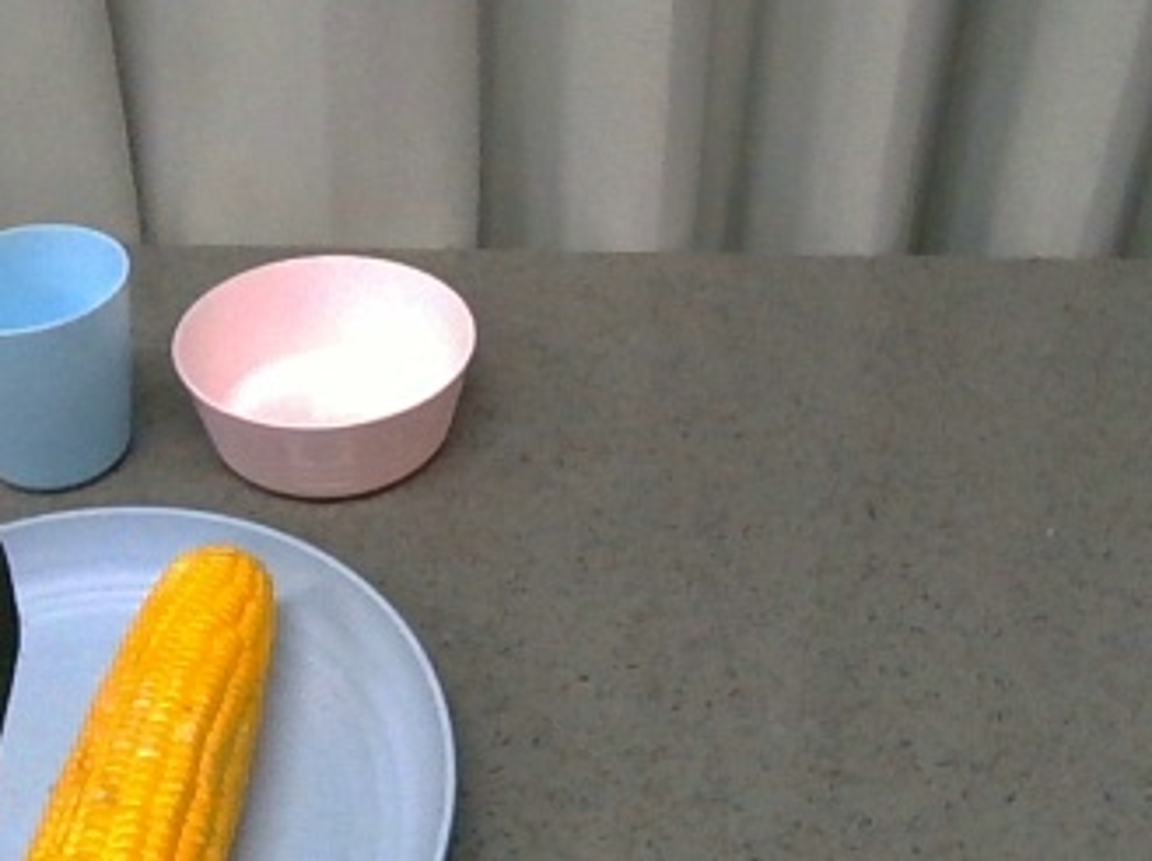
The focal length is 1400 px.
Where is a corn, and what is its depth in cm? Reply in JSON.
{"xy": [138, 806], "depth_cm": 35.8}
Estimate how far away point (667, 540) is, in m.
0.514
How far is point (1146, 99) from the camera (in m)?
0.668
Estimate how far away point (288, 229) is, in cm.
70.9
